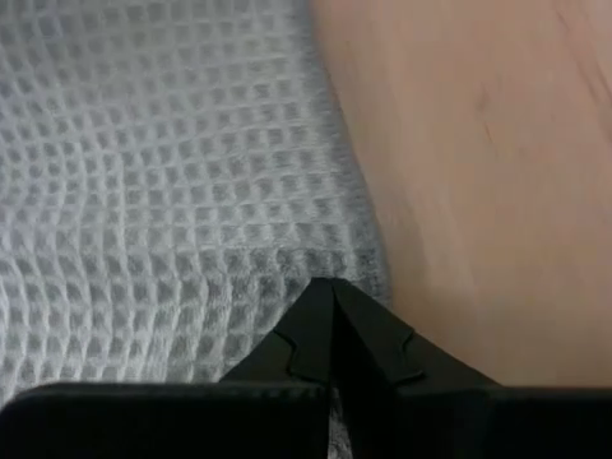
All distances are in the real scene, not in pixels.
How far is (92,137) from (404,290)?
0.366 ft

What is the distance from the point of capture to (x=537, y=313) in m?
0.111

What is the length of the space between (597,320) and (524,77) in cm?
7.6

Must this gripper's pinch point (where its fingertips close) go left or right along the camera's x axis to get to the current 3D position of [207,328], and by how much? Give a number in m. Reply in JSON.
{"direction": "left", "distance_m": 0.035}

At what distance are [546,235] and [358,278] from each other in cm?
5.4

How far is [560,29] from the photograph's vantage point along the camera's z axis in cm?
13.5

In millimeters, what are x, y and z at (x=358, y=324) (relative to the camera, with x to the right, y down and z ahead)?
(10, 18, 78)

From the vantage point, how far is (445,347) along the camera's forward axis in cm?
11.3

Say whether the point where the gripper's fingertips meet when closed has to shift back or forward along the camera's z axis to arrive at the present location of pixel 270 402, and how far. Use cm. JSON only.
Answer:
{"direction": "back", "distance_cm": 7.5}

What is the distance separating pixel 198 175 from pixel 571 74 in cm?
12.0

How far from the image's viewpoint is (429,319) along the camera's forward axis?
115 mm

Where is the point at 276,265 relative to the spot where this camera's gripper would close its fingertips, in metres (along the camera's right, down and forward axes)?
(-0.015, -0.010, 0.007)

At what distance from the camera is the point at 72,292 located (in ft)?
0.407

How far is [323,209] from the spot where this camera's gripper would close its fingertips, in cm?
2.8

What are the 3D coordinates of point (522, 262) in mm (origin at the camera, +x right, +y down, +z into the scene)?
(60, 9, 116)

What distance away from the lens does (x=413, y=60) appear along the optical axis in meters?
0.140

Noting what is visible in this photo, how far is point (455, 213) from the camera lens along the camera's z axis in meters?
0.123

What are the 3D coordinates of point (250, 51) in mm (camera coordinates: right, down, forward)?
(-18, -58, 135)

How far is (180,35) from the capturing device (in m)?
0.135

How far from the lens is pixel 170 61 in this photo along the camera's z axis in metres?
0.135

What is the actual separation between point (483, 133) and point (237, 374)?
107 millimetres

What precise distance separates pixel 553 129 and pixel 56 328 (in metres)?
0.163
